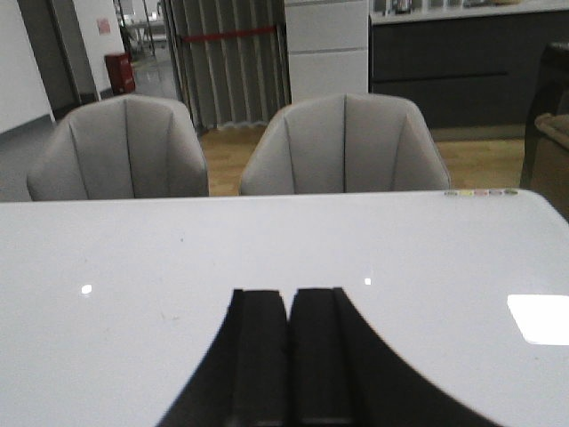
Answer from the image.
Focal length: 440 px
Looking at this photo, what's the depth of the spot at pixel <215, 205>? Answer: 0.940 meters or so.
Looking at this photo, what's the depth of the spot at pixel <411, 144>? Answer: 1.021 meters or so.
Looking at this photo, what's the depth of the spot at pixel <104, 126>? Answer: 1.280 meters or so.
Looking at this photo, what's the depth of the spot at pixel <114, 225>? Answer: 0.893 meters or so.
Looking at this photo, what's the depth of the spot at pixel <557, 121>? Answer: 1.597 meters or so.
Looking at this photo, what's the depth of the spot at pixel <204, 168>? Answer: 1.179 meters or so.
